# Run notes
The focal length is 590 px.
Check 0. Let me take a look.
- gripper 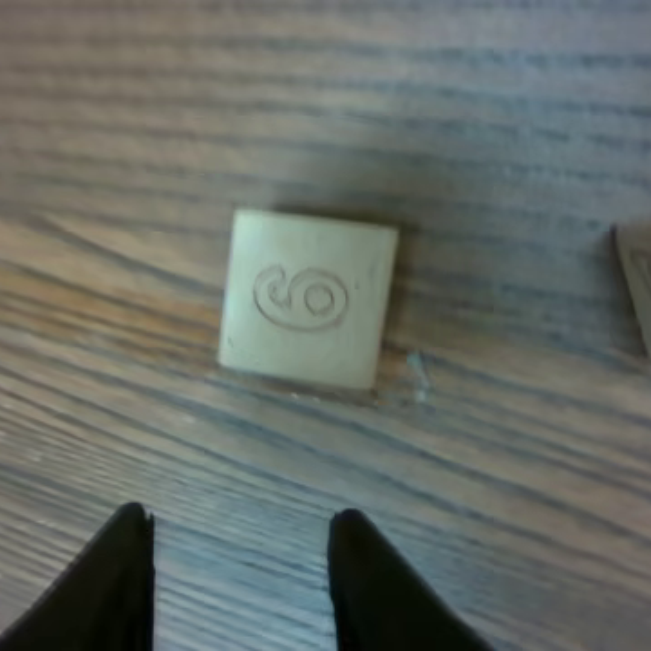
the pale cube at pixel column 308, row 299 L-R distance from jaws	right: 1.0 cm
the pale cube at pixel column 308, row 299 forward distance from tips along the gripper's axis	3.0 cm
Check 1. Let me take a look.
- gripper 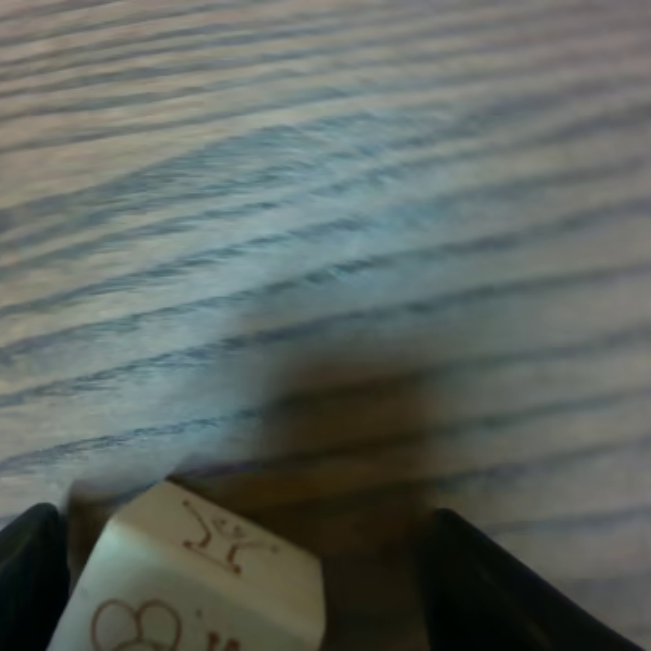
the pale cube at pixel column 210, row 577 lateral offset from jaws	left: 0.5 cm
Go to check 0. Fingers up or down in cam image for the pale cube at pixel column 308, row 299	up
